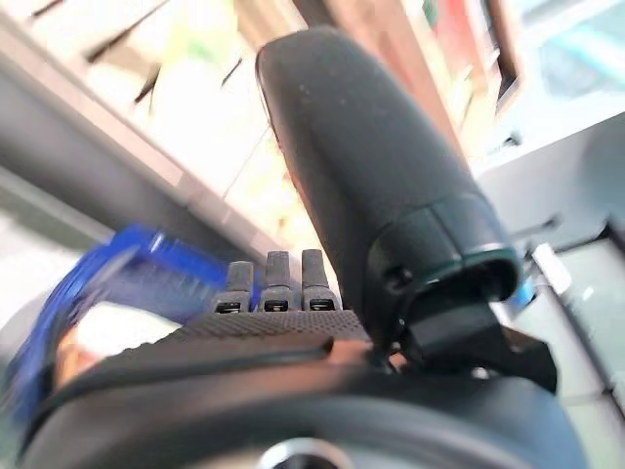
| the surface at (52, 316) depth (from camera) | 12.7 inches. |
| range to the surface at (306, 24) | 21.3 inches. |
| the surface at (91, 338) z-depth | 20.5 inches. |
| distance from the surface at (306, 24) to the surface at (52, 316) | 23.0 inches. |
